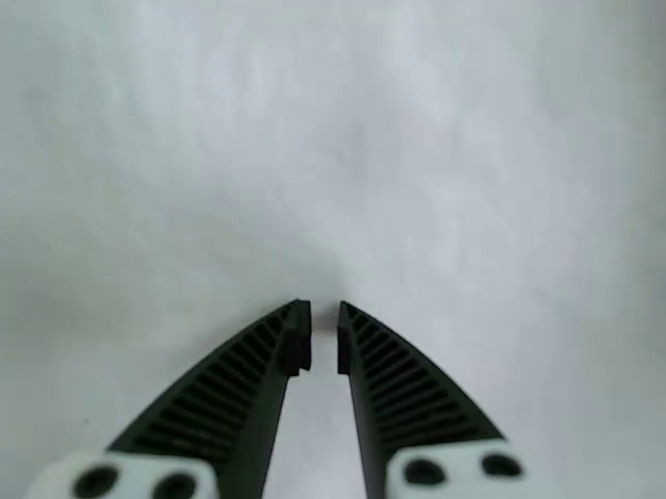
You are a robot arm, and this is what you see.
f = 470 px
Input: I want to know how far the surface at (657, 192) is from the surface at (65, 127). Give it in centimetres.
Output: About 14.6 centimetres
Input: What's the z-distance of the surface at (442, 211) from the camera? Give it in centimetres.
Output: About 11.8 centimetres
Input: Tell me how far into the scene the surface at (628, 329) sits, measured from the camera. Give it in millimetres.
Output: About 124 millimetres
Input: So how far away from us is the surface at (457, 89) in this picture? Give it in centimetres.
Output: About 11.1 centimetres
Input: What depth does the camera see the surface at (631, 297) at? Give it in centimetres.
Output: About 12.2 centimetres
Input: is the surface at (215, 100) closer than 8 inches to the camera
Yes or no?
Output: Yes
